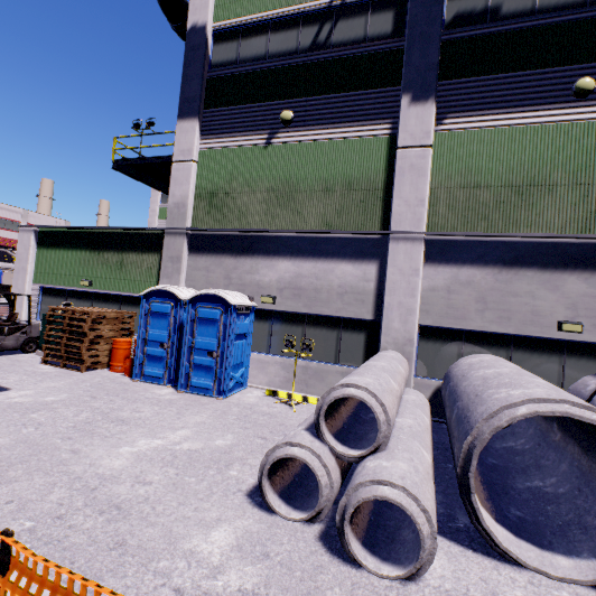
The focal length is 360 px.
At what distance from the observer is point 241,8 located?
12.7 metres

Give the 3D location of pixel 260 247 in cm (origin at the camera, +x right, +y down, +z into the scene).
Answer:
(-126, -171, 1194)

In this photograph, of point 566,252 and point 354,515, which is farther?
point 566,252

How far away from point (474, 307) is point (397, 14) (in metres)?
9.23

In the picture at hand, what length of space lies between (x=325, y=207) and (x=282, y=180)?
1792 millimetres

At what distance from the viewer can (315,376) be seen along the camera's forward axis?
36.4ft

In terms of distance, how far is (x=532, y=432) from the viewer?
779 centimetres

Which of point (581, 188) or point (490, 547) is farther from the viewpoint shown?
point (581, 188)

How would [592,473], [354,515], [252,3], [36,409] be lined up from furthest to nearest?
[252,3]
[36,409]
[592,473]
[354,515]

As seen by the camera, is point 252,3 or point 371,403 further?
point 252,3

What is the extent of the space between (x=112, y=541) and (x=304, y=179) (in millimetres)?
10238

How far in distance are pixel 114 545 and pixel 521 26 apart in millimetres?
14070

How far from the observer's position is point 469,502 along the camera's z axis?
4.42m

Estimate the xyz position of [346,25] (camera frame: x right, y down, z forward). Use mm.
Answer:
(1568, -8809, 11451)

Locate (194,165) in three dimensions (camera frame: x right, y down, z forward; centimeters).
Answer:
(-374, -479, 1280)

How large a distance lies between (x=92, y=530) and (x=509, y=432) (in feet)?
28.5

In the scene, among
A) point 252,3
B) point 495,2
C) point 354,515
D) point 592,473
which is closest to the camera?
point 354,515

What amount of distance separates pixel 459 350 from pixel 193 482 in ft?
25.0

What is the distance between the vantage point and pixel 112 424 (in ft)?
24.0

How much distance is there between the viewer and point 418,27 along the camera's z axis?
10.4 meters

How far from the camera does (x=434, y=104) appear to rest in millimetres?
10112

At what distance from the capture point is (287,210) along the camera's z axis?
38.3 feet

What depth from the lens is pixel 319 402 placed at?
5.10 meters
